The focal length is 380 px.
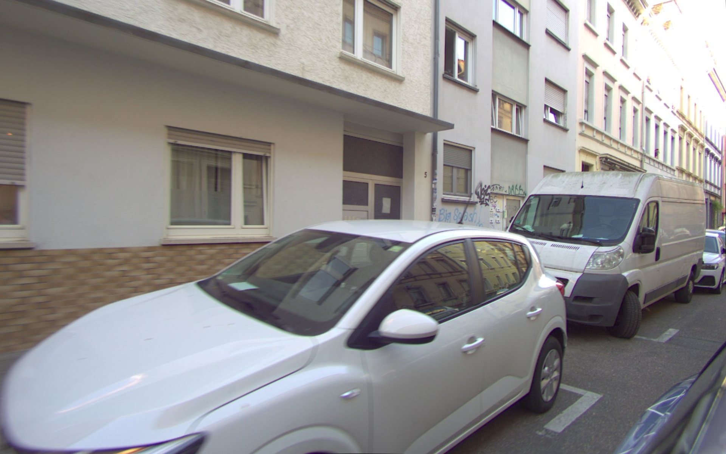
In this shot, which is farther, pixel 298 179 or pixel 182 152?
pixel 298 179

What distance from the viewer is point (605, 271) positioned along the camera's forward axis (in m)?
5.10

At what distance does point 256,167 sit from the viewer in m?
5.86

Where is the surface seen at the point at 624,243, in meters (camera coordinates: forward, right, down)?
(5.29, 3.75, 0.28)

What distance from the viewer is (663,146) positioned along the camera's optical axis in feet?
70.7

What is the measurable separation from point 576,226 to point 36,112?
7.08 m

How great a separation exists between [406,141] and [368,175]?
125 centimetres

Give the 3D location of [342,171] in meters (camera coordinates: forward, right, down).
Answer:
(6.61, -0.27, -0.87)

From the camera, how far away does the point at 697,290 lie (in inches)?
327

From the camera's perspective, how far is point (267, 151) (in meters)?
5.61

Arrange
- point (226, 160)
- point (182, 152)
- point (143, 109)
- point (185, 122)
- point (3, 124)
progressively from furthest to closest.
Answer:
point (226, 160), point (182, 152), point (185, 122), point (143, 109), point (3, 124)

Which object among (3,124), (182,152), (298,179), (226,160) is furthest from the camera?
(298,179)

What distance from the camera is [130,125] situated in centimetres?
445

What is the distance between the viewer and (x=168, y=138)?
15.6 ft

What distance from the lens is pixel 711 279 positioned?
345 inches

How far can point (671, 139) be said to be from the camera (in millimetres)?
23074

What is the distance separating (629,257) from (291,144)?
5.09m

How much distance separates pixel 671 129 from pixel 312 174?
87.1ft

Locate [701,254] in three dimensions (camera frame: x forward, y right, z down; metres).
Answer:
(7.92, 7.25, 0.64)

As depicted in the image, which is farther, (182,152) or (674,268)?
(674,268)

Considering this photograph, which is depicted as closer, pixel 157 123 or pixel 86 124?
pixel 86 124

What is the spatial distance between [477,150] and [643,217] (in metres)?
3.86

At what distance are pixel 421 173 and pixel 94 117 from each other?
221 inches
